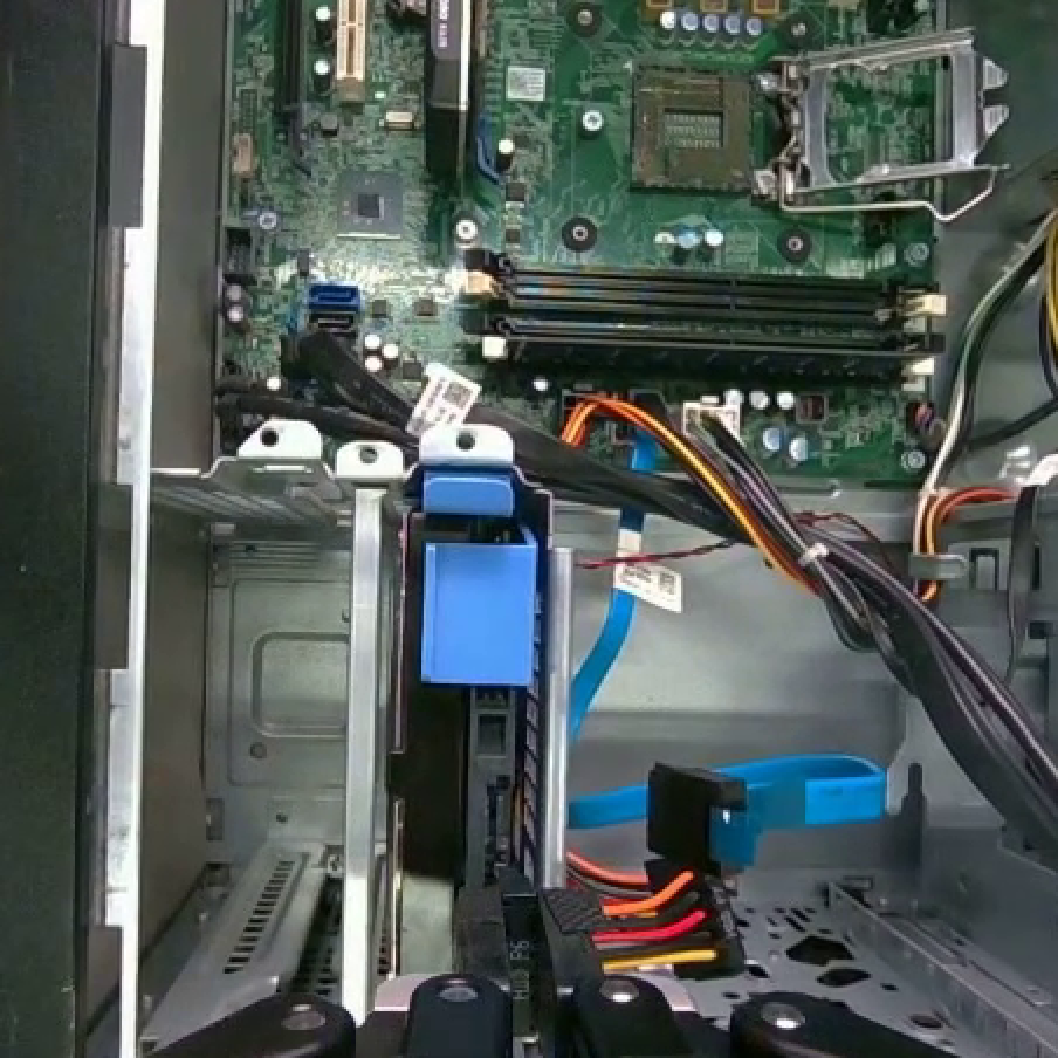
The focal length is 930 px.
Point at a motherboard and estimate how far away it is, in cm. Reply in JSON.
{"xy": [518, 193], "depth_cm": 31.6}
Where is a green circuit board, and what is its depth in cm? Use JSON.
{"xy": [626, 157], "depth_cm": 31.9}
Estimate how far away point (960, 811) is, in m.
0.28
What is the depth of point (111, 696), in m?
0.16
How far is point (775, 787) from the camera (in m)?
0.20
